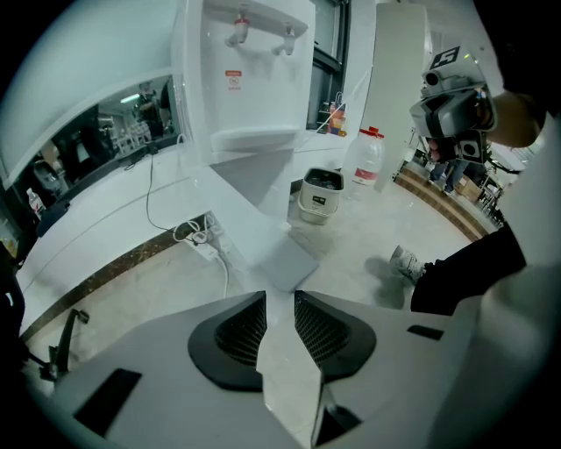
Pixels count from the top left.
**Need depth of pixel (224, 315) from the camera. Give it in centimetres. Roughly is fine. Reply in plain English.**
From where the picture was taken, pixel (224, 315) is about 6 centimetres away.

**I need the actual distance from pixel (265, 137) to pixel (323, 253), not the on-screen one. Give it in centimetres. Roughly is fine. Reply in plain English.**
Pixel (265, 137) and pixel (323, 253) are 52 centimetres apart.

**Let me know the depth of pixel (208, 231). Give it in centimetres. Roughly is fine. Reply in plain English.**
Pixel (208, 231) appears at a camera distance of 58 centimetres.

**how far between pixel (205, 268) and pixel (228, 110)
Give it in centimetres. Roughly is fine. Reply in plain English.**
The distance from pixel (205, 268) to pixel (228, 110) is 54 centimetres.

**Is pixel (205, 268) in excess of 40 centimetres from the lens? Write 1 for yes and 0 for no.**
1

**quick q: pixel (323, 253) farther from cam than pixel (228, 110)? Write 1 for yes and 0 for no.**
1

